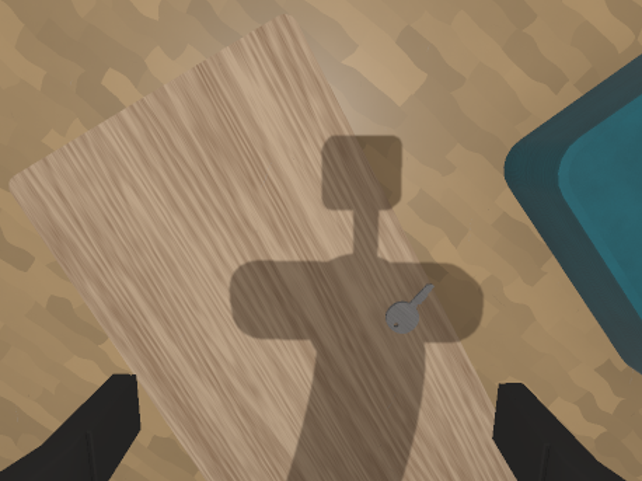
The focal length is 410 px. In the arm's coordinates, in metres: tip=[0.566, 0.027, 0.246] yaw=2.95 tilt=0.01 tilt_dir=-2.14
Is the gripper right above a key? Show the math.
Key: at (407, 312)
Going straight down, the gripper lands at: (316, 247)
Gap right in the picture ≈ 0.073 m
Gap up in the picture ≈ -0.050 m
Picture right, in the arm's axes = (cos(yaw), sin(yaw)) = (cos(2.95), sin(2.95)) = (-0.982, 0.190)
Picture up, in the arm's axes = (-sin(yaw), cos(yaw)) = (-0.190, -0.982)
Move = gap right × picture right + gap up × picture up = 0.073 × (-0.982, 0.190) + (-0.050) × (-0.190, -0.982) = (-0.062, 0.063) m
Goal = tip + move = (0.566, 0.027) + (-0.062, 0.063) = (0.504, 0.090) m
Length of the move = √((-0.062)² + 0.063²) = 0.088 m
Lined up (within 0.02 m)? 0.088 ≥ 0.02, so no
